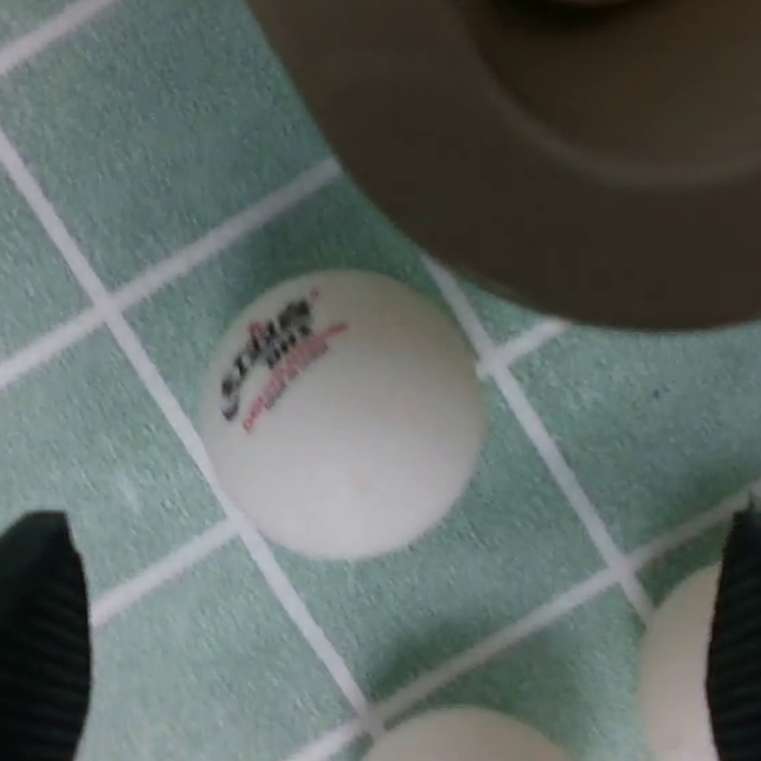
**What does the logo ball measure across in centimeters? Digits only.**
3.9

